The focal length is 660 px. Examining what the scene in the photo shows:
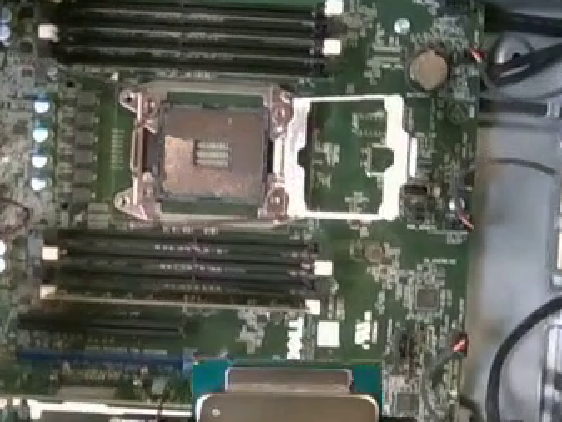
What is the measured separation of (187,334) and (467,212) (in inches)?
6.59

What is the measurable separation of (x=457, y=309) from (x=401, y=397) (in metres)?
0.058

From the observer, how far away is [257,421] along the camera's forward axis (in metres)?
0.153

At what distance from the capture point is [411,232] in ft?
1.209

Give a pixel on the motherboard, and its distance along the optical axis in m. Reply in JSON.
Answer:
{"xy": [202, 251], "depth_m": 0.357}

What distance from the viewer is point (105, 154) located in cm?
35.5

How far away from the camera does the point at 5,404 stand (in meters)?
0.329

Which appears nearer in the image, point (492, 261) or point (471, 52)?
point (471, 52)

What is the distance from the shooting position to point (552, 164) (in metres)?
0.388

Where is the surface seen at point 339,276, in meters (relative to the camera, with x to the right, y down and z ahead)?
(0.032, 0.036, 0.365)

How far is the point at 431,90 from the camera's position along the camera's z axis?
36.5 centimetres

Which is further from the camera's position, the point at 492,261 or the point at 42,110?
the point at 492,261

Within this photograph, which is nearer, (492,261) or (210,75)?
(210,75)

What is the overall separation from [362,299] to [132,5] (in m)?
0.203

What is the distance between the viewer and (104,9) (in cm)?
35.3

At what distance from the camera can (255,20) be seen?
35.9cm

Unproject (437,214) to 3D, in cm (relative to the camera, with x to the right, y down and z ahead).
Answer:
(8.6, 0.2, 36.9)

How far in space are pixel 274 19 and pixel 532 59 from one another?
0.148m
